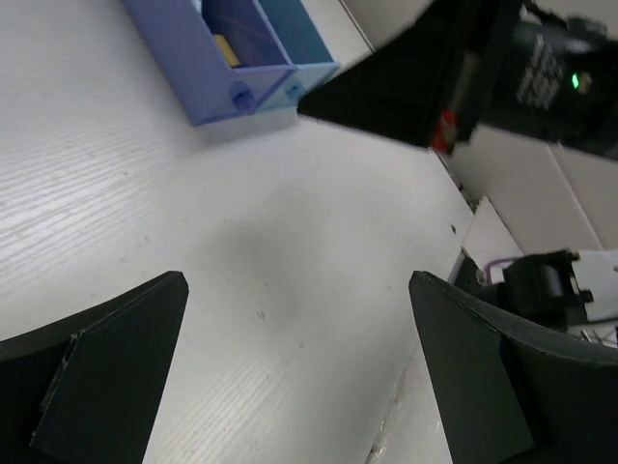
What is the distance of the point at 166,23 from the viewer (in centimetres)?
30.1

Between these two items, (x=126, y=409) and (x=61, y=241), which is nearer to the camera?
(x=126, y=409)

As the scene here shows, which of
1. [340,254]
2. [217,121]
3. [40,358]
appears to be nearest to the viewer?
[40,358]

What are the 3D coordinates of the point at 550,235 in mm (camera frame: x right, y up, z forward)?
(444, 4, 694)

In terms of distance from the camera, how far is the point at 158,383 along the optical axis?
0.125 metres

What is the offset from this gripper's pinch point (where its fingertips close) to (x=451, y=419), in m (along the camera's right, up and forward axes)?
(0.046, -0.036, -0.041)

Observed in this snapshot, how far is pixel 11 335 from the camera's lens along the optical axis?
0.659 ft

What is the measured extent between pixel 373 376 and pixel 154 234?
24.0cm

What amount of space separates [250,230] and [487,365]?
26.4 centimetres

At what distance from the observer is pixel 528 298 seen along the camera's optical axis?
41.0 cm

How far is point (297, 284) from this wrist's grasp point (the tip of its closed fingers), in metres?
0.196

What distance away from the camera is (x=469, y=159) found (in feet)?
2.266

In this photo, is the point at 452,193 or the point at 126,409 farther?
the point at 452,193

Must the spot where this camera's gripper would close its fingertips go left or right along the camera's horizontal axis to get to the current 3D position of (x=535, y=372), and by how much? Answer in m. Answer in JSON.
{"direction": "right", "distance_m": 0.046}

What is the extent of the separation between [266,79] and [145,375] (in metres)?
0.272

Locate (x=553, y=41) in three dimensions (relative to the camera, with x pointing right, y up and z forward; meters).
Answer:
(0.115, 0.093, 0.177)

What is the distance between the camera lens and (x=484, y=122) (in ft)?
0.648

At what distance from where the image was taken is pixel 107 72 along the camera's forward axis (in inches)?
11.47

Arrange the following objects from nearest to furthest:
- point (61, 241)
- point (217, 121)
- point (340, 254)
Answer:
point (61, 241) < point (217, 121) < point (340, 254)

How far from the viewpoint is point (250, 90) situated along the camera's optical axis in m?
0.321

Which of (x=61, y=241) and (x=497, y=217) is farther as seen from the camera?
(x=497, y=217)

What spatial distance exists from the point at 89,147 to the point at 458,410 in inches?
10.87

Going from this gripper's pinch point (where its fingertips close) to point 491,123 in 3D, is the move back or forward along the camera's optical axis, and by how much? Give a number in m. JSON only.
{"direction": "forward", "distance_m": 0.048}

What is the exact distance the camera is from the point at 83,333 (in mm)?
85

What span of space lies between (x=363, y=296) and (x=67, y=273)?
0.877ft

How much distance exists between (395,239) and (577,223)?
0.412 m

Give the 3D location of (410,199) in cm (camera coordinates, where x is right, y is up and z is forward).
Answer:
(14.0, 5.3, 53.2)
